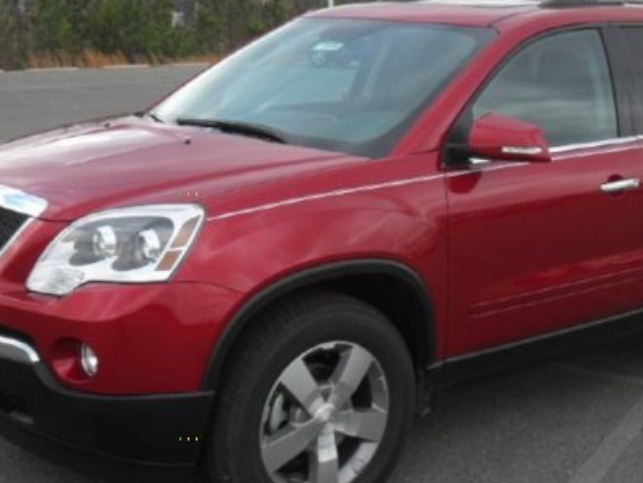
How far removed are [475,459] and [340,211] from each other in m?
1.31

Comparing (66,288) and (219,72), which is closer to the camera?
(66,288)

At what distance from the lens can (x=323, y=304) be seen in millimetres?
3320

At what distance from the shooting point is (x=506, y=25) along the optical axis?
13.1 feet

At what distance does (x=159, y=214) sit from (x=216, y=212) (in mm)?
169

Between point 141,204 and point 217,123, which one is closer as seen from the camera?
point 141,204

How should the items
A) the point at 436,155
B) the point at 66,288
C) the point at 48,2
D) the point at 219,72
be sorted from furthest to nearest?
the point at 48,2 → the point at 219,72 → the point at 436,155 → the point at 66,288

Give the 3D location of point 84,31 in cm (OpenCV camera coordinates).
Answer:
(-737, -652, 3254)

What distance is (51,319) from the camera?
3011mm

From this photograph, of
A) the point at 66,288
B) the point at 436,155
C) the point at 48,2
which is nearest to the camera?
the point at 66,288

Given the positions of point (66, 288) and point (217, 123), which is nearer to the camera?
point (66, 288)

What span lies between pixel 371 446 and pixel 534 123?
1.41 m

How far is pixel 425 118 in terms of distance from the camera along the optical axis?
370 cm

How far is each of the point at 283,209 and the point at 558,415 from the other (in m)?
1.95

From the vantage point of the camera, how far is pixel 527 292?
3.92m

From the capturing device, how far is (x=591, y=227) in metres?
4.07

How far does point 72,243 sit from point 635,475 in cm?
230

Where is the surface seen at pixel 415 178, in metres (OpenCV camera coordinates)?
(0.33, -0.22, 3.55)

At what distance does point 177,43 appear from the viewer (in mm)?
35228

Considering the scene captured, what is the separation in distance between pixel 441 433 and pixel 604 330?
82 centimetres

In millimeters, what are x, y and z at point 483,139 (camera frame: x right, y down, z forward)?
(563, -354, 3548)

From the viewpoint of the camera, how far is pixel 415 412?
3.72m

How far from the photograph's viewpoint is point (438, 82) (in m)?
3.84
